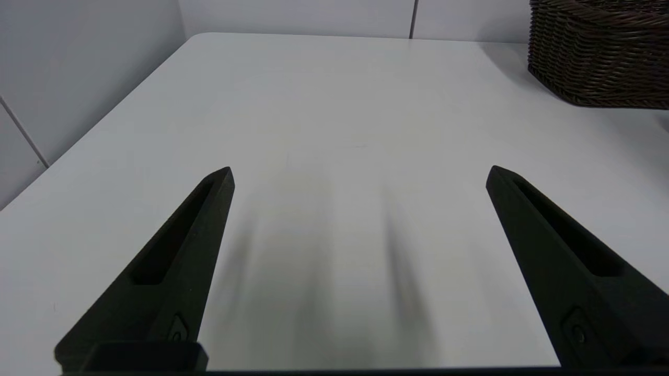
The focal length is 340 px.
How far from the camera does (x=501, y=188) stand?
11.0 cm

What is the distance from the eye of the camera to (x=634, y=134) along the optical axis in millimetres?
362

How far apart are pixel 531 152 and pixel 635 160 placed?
101 millimetres

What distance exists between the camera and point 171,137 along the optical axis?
33.7 centimetres

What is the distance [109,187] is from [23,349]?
0.443 ft

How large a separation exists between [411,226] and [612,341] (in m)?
0.186

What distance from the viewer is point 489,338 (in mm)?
187

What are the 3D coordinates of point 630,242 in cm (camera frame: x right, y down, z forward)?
(21.3, 3.7, 24.4)

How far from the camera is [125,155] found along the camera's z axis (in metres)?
0.313

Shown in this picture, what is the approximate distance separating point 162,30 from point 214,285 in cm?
47.7

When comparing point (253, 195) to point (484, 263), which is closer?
point (484, 263)

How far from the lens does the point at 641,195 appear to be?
28.7cm

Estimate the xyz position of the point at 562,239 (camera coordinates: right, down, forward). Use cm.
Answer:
(5.7, 1.2, 8.6)

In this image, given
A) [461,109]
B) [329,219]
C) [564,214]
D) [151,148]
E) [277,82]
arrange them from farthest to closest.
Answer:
[277,82]
[461,109]
[151,148]
[329,219]
[564,214]

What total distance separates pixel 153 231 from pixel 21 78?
0.196 meters

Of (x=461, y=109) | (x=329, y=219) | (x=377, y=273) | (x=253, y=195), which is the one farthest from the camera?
(x=461, y=109)

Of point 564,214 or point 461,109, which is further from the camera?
point 461,109

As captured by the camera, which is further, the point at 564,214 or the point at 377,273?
the point at 377,273

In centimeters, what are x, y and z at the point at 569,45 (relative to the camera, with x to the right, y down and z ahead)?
(26.6, -17.1, 38.6)

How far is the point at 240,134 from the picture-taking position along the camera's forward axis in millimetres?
344

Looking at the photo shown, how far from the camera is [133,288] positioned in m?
0.071

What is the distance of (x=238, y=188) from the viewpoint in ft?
0.919

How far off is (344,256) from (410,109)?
23.1cm
